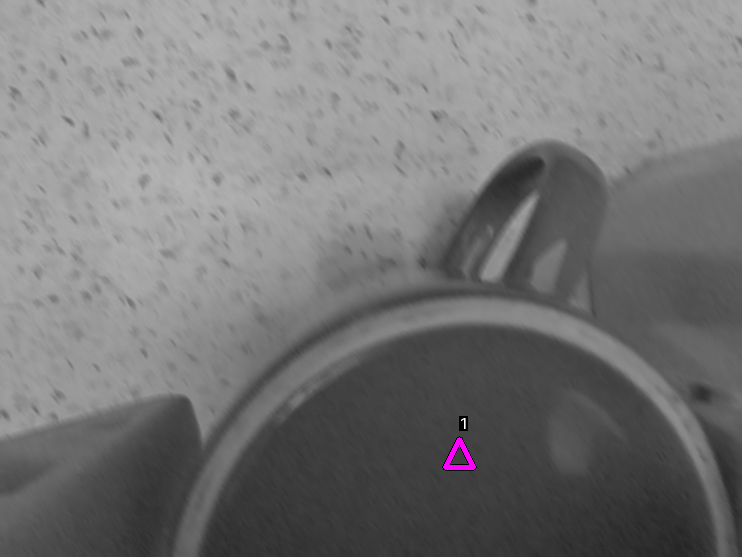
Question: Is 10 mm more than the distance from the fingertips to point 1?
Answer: no

